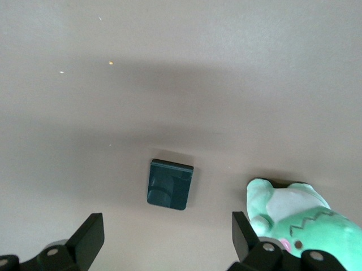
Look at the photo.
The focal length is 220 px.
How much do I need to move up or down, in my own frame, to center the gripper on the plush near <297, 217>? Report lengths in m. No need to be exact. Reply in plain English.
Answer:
For the arm to point straight at the plush near <297, 217>, its up/down shift in the gripper's own frame is 0.04m down.
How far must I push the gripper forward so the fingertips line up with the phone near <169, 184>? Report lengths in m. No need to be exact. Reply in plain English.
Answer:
Ignoring sideways offset, the phone near <169, 184> is ahead of the fingertips along the tool axis by 0.20m.
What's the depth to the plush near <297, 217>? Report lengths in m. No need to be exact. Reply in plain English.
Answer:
The distance between the lens and the plush near <297, 217> is 0.24m.
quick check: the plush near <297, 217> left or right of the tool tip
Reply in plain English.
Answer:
Relative to the gripper, the plush near <297, 217> is on the right.
